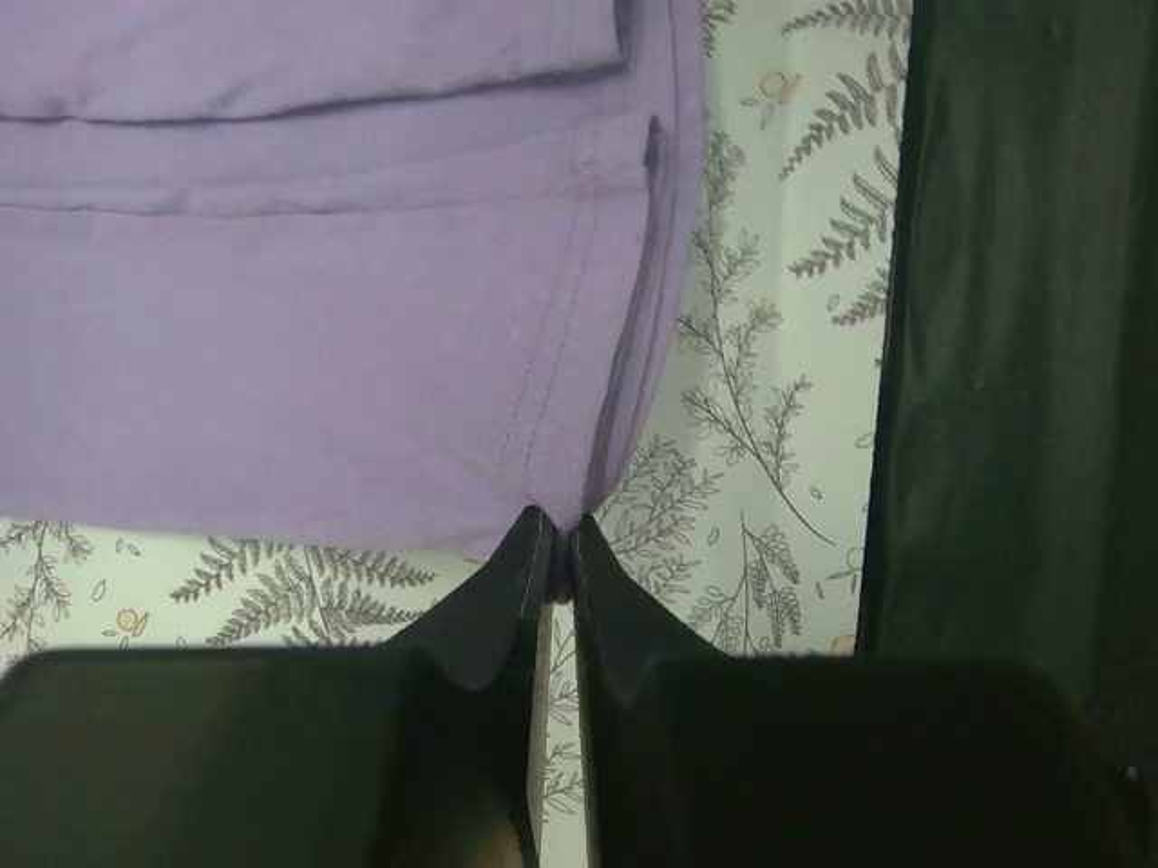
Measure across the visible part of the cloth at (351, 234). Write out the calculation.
Physical size ≈ 15.3 cm
Edges: (351, 60), (351, 547)
Apparent size = 547 - 60 = 487 px
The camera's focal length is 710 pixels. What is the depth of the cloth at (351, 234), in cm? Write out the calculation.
Depth = focal length · physical size / apparent size = 710 · 15.3 / 487 = 22.3 cm
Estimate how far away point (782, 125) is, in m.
0.212
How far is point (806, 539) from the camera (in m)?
0.218
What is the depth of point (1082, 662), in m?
0.211
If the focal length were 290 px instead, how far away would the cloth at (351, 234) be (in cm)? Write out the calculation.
Depth = focal length · physical size / apparent size = 290 · 15.3 / 487 = 9.1 cm
